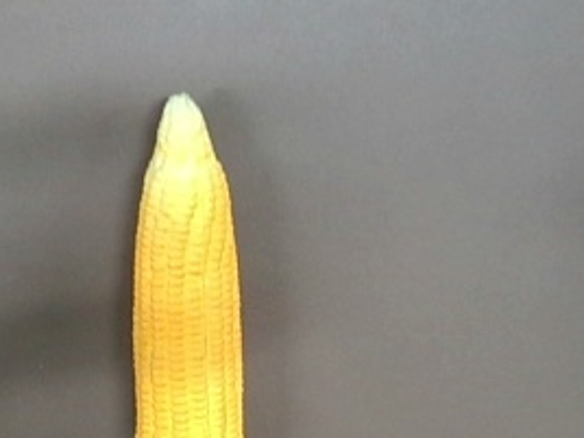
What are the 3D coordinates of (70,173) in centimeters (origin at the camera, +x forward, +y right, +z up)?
(38.2, -10.3, 2.1)

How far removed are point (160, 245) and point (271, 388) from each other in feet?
0.34

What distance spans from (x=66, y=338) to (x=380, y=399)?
15.7 centimetres

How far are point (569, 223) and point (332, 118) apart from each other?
4.93 inches

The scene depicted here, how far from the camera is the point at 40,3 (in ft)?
1.18

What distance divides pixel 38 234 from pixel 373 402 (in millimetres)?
184

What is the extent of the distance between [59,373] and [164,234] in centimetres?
10.0

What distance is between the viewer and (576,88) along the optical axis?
398mm

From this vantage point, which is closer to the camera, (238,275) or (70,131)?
(70,131)

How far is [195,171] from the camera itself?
360 mm

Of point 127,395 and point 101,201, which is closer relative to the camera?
point 101,201

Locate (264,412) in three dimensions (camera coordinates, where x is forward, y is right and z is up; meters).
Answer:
(0.424, -0.015, -0.096)

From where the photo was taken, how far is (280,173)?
393 mm

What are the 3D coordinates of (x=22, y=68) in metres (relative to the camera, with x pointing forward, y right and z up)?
(0.367, -0.121, 0.068)

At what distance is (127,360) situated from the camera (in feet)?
1.34

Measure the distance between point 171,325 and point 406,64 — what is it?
0.518 ft

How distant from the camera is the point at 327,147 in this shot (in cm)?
39.2

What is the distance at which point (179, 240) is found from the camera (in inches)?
14.24

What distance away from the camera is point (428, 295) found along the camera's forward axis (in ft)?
1.37

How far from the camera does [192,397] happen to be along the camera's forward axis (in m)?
0.38
